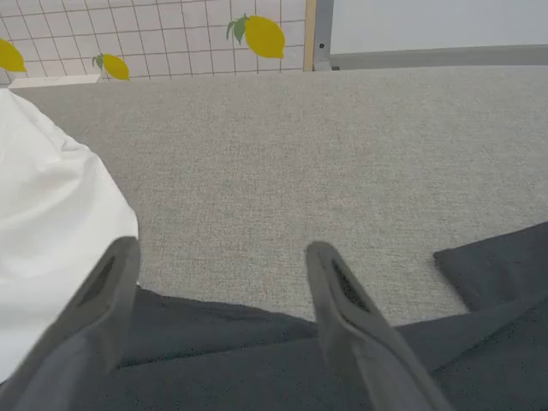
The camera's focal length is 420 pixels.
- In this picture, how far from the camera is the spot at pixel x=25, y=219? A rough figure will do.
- It's about 22 cm away.
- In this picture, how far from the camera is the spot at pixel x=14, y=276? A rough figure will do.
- It's about 22 cm away.
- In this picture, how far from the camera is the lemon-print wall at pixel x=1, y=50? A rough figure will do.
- It's about 87 cm away.
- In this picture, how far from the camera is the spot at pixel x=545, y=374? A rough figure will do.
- It's about 18 cm away.
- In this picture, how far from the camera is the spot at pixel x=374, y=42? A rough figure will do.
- It's about 106 cm away.
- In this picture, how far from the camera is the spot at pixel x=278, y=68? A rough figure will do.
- It's about 92 cm away.
